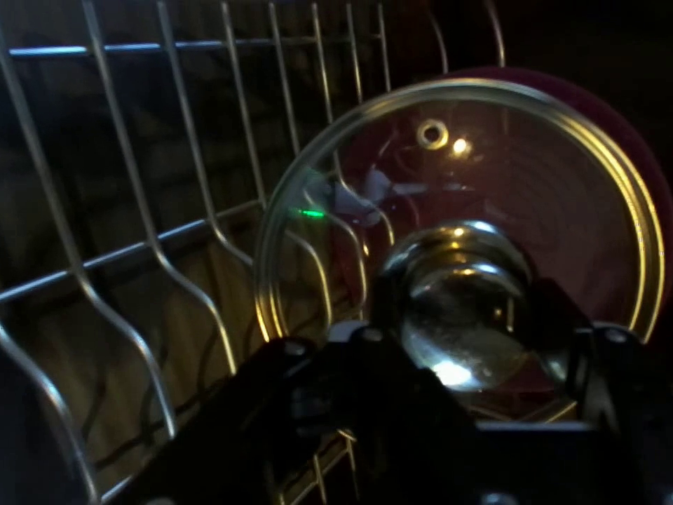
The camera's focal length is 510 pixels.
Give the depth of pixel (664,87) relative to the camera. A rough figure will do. roughly 29 cm
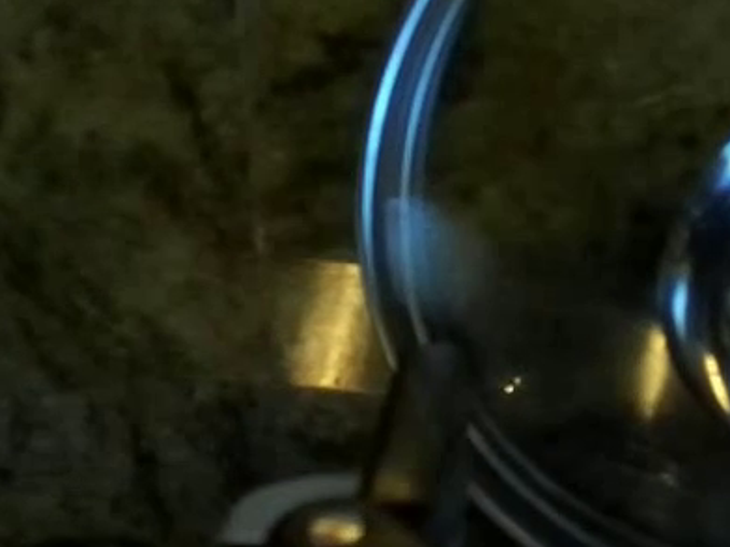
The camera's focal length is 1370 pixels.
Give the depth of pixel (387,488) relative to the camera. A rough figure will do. roughly 13 cm
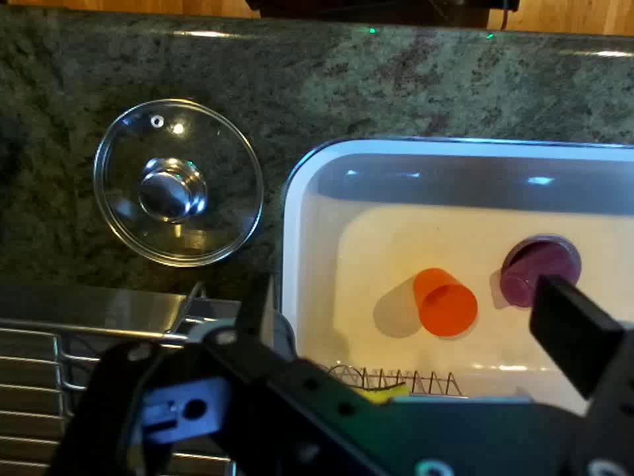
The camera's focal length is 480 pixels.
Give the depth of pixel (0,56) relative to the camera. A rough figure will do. roughly 41 cm
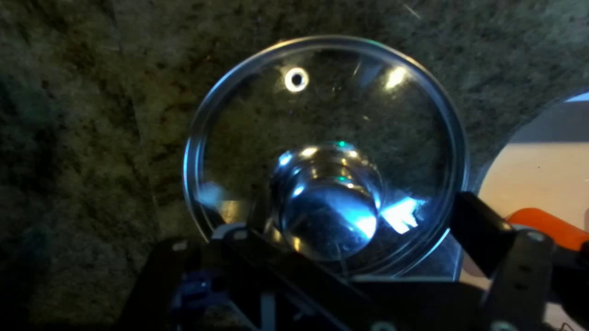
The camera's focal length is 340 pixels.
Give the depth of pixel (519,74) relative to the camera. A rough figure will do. roughly 17 cm
